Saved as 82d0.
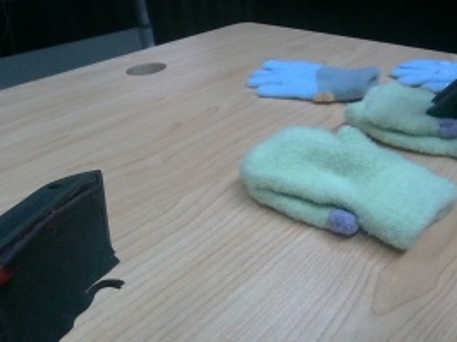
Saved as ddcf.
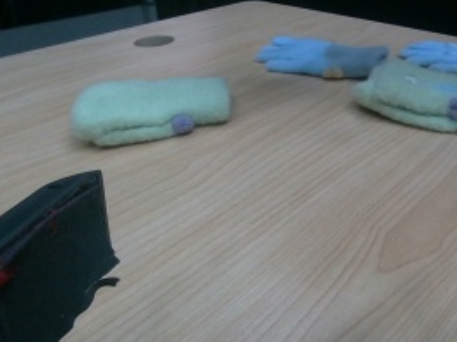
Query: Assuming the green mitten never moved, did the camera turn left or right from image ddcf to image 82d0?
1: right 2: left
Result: 2
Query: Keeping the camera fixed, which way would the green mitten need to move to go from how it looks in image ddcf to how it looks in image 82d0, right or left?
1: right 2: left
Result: 1
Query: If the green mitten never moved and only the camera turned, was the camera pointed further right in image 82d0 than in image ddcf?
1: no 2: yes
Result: 1
